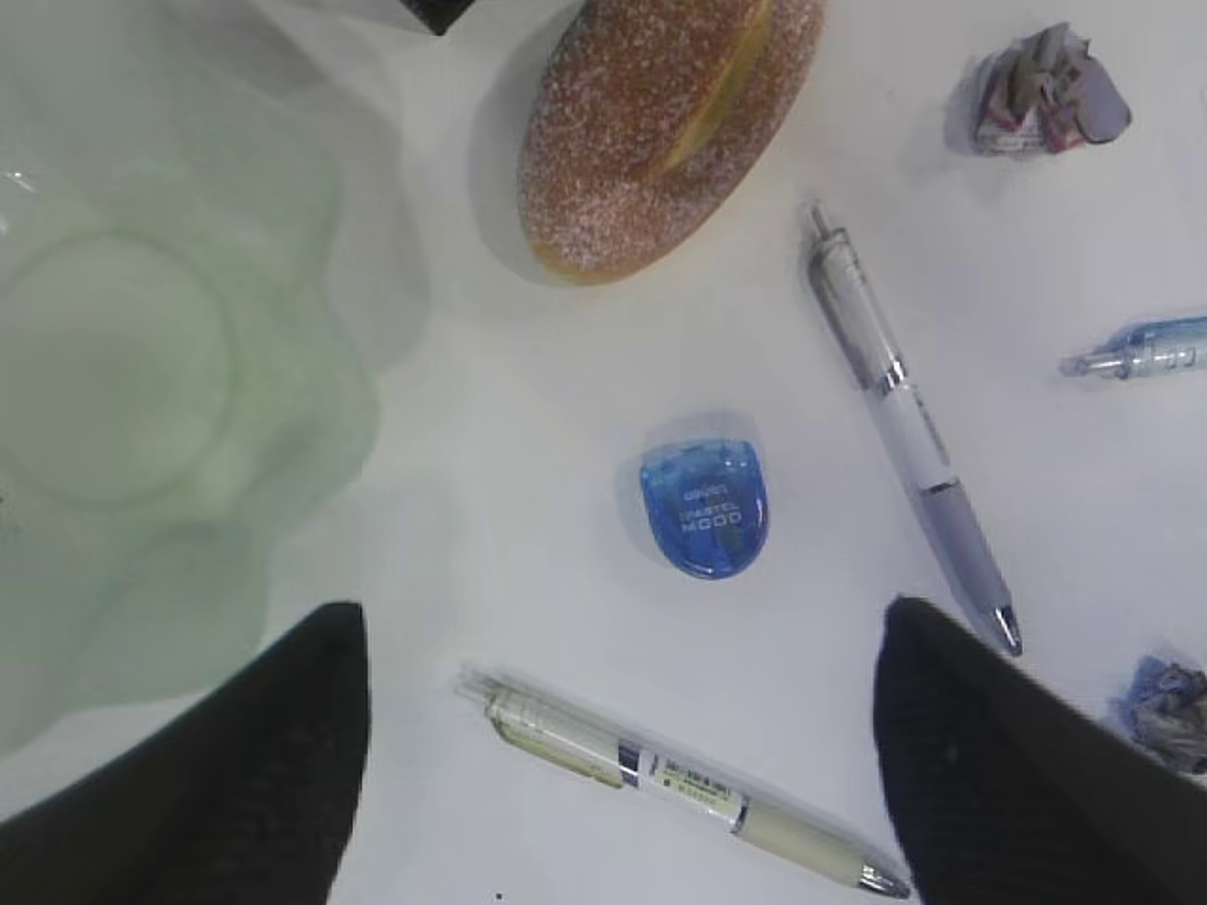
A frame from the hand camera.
> Give me the width of the blue pencil sharpener at (704, 508), please.
Approximately 3.6 cm.
> Can you estimate how far the blue pencil sharpener at (704, 508) is from the cream pen at (681, 781)?
8.4 cm
